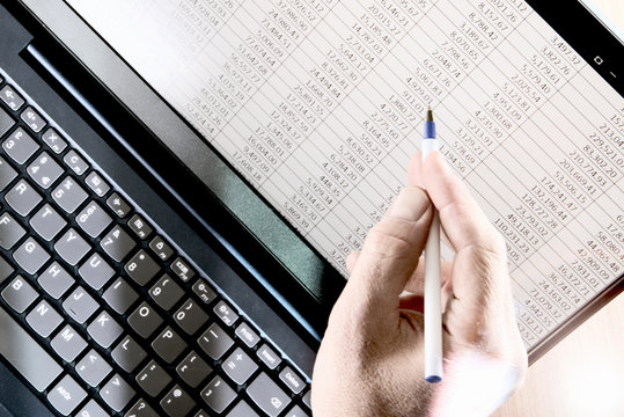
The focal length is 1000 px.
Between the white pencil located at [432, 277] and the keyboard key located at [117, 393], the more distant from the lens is the keyboard key.
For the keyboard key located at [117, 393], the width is 1.7 centimeters.
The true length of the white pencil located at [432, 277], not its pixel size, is 12.5 centimeters.
